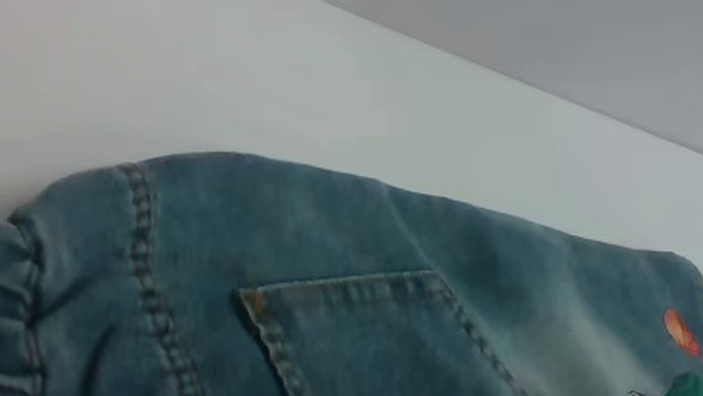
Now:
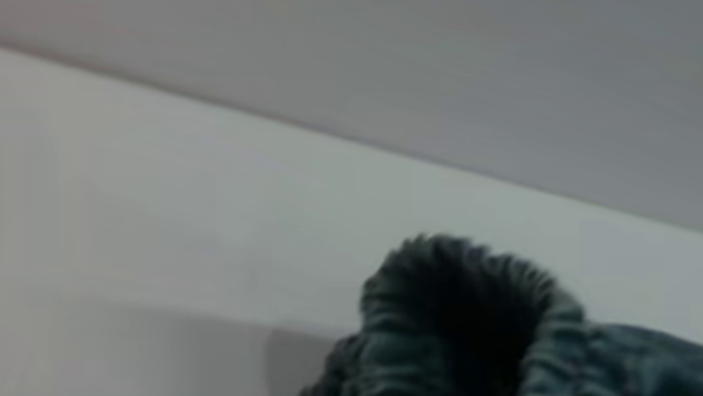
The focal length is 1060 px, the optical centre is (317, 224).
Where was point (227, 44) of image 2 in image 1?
out of view
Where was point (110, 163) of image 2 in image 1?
out of view
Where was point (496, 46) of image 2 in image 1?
out of view
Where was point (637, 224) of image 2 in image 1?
out of view
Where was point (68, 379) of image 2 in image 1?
out of view
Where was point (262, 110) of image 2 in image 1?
out of view
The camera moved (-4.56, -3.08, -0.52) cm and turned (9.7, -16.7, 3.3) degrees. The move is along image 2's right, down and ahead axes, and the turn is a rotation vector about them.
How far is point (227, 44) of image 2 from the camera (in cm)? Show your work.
Same point in image 1: out of view, so can't triangulate
Depth by eye ≈ 36.5 cm
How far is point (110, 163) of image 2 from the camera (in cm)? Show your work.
Same point in image 1: out of view, so can't triangulate
Depth by eye ≈ 34.0 cm
